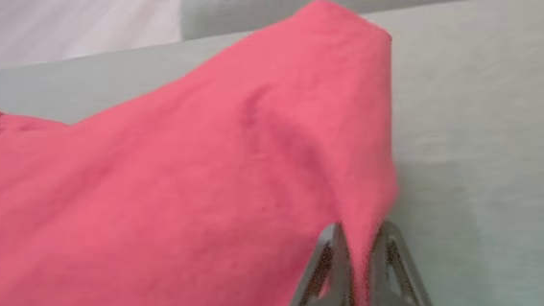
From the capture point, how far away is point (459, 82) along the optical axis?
7.86 inches

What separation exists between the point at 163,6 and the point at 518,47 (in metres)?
1.283

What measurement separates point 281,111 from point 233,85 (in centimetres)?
2.6

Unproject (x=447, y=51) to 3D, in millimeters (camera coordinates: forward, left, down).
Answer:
(223, -84, -50)

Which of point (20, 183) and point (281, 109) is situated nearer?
point (281, 109)

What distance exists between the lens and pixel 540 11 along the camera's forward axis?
8.93 inches

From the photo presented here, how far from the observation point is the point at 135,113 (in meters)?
0.173

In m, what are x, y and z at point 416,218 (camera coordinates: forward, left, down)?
(0.153, -0.049, 0.022)

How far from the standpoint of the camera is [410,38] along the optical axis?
24.3cm

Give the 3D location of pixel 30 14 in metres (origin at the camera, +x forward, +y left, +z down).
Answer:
(1.678, 0.753, -0.432)

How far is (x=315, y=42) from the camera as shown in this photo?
15.6 cm

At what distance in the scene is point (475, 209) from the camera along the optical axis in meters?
0.147

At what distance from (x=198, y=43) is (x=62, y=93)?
0.088 meters

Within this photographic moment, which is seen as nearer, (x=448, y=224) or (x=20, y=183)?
(x=448, y=224)

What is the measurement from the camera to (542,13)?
0.225m

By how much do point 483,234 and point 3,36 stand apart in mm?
1753

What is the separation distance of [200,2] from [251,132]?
375 mm

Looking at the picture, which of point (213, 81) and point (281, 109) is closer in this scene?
point (281, 109)

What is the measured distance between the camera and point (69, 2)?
1.639 meters

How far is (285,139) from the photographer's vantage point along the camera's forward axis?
135mm
